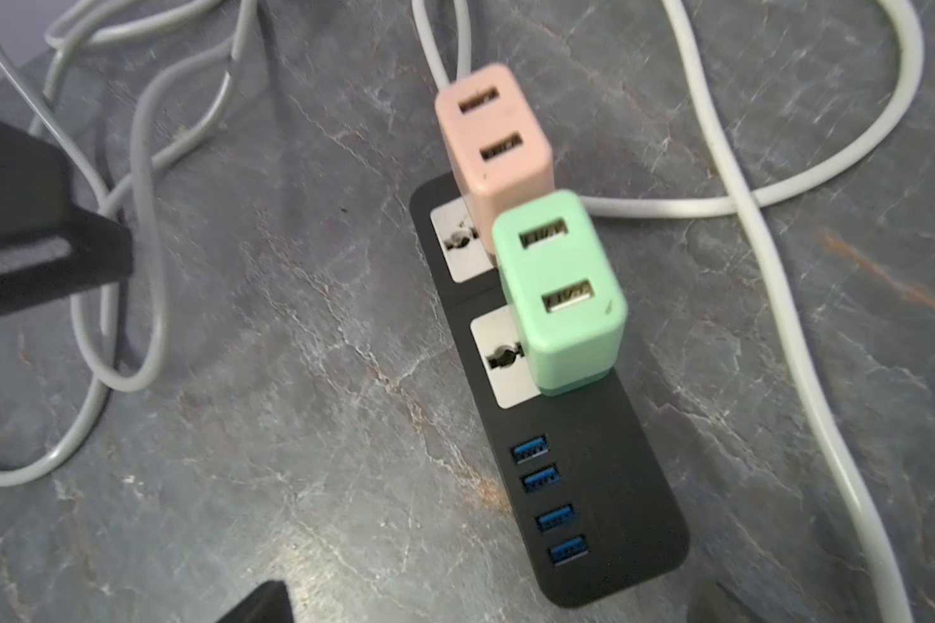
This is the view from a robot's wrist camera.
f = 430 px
Q: As seen in this image, should the gripper go down or up to line up with the pink plug at pixel (x=497, y=142)?
(A) up (B) down
A: (A)
Q: If you had to move the green plug at pixel (x=562, y=293) by hand to line it up with the gripper, which sideways direction in the image would you move it?
(A) right (B) left
A: (B)
Q: Moving the pink plug at pixel (x=497, y=142) toward the green plug at pixel (x=562, y=293): up or down, as seen in the picture?
(A) up (B) down
A: (B)
